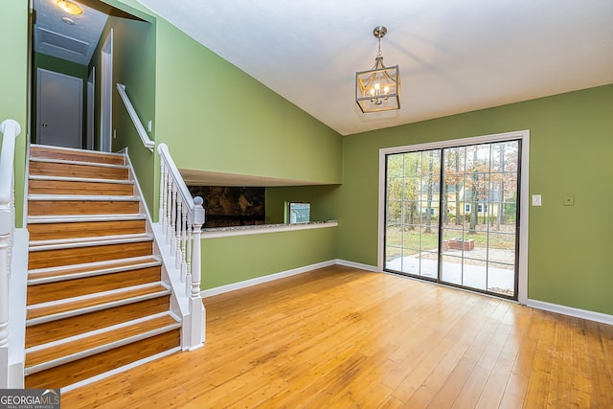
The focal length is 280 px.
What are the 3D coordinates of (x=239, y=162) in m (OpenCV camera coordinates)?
(-0.81, -0.51, 3.42)

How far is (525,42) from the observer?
7.82 ft

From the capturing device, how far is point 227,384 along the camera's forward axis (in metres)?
1.82

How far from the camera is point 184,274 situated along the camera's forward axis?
2432 mm

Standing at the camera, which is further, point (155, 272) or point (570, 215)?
point (570, 215)

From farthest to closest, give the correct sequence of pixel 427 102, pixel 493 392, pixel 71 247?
pixel 427 102 > pixel 71 247 > pixel 493 392

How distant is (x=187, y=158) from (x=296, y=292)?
6.79 feet

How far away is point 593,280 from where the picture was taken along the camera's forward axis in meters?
2.91

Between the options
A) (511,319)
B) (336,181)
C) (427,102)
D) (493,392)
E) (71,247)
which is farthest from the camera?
(336,181)

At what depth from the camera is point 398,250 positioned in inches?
175

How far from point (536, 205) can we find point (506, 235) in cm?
48

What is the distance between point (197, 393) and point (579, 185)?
400cm

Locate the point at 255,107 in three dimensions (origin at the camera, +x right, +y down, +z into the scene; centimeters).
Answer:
(-65, -123, 357)

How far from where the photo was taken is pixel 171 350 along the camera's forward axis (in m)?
2.17

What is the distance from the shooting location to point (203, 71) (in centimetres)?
310

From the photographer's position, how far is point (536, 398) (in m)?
1.74

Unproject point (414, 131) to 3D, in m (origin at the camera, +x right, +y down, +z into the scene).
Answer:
(1.60, -1.08, 4.18)

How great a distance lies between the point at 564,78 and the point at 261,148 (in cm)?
331

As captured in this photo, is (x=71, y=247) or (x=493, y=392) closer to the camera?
(x=493, y=392)

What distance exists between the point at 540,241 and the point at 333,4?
10.9 feet

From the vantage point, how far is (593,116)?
9.50 ft

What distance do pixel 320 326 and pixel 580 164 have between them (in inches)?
126

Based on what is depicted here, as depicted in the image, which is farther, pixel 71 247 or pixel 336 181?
pixel 336 181
